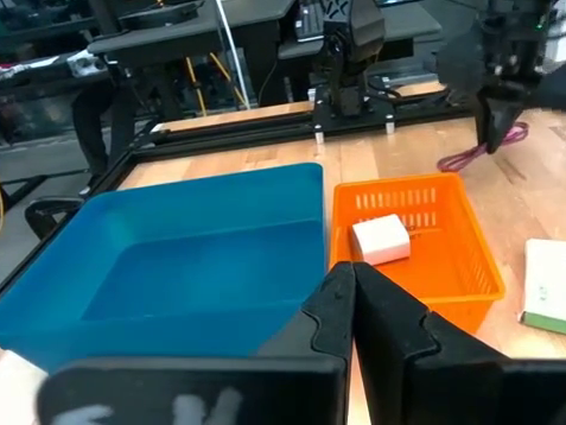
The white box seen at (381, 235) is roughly 4.8 centimetres across.
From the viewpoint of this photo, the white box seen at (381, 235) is 34.1 centimetres away.
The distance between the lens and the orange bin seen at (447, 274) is 32.4 centimetres.
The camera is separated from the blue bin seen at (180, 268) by 39.2 centimetres.
